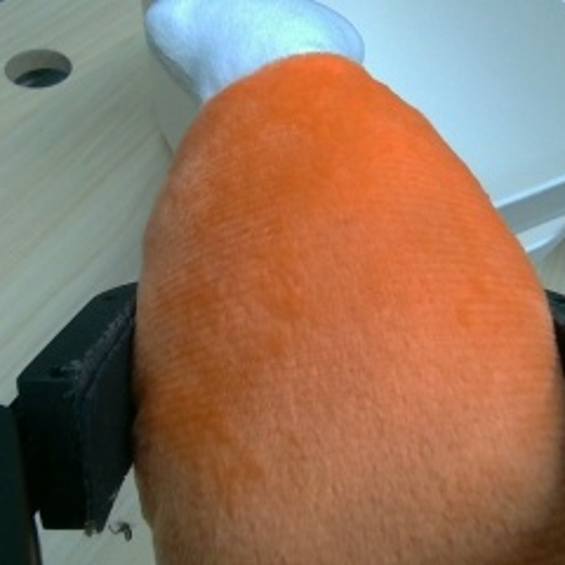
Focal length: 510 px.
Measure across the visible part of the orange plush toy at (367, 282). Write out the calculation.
True size ≈ 5.7 cm
Endpoints: (140, 282), (537, 282)
Apparent size = 537 - 140 = 397 px
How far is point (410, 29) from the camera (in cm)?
33.7
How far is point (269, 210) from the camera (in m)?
0.065
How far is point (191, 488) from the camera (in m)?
0.060
